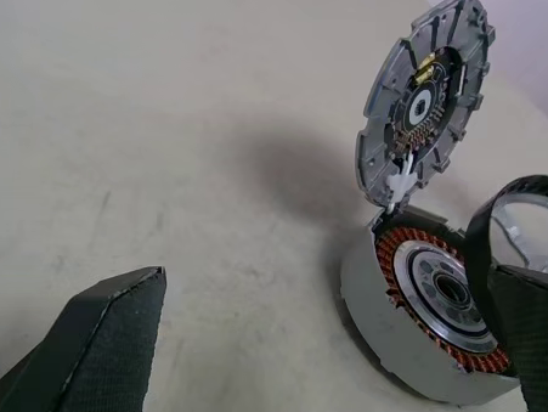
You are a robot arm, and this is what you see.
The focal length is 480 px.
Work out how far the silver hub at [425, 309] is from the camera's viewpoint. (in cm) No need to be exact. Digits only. 19
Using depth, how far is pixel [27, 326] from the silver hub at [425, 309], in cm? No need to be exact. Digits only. 14
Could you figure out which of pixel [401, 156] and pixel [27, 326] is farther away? pixel [401, 156]
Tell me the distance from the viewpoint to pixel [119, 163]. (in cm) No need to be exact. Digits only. 19
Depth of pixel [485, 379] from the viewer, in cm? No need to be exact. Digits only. 17
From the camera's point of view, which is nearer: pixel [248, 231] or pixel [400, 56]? pixel [400, 56]
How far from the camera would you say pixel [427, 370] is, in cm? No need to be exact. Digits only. 17
